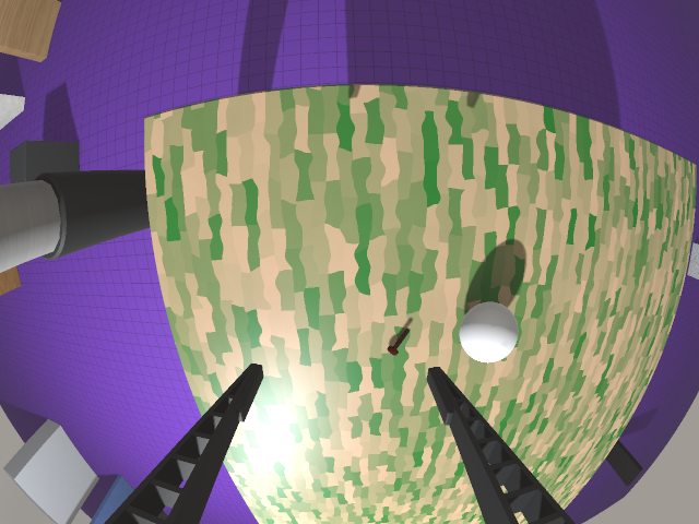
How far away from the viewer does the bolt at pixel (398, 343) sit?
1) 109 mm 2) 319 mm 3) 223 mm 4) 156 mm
3) 223 mm
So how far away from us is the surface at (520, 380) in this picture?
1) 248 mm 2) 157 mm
1) 248 mm
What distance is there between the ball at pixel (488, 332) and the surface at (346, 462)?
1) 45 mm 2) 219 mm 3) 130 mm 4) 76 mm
2) 219 mm
